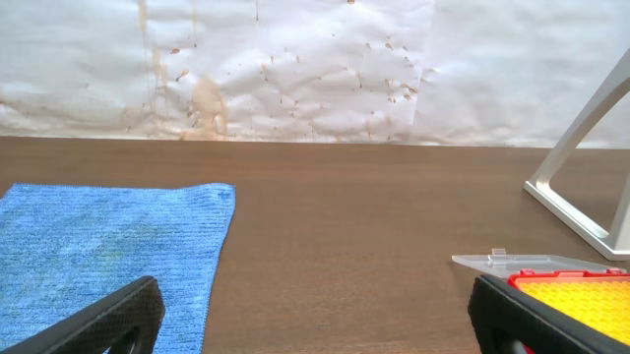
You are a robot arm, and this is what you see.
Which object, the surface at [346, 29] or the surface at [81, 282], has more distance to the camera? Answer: the surface at [346, 29]
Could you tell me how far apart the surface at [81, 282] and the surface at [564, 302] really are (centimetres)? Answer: 42 centimetres
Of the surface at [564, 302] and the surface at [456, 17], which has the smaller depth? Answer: the surface at [564, 302]
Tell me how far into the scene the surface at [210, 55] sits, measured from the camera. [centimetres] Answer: 55 centimetres
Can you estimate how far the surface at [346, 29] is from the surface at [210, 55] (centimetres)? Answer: 24 centimetres
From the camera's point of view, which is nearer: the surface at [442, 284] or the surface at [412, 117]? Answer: the surface at [442, 284]
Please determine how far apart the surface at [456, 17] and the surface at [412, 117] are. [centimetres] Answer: 19 centimetres
